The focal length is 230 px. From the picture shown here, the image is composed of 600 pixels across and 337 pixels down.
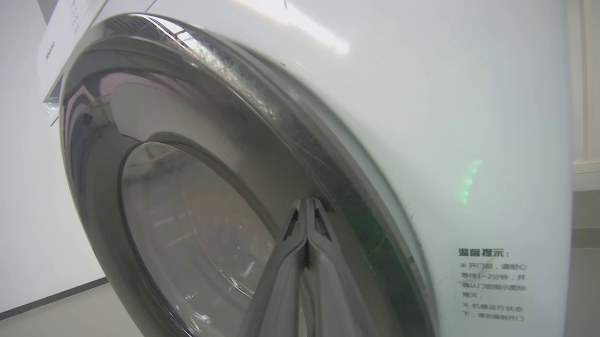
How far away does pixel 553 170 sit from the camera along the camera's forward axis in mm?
96
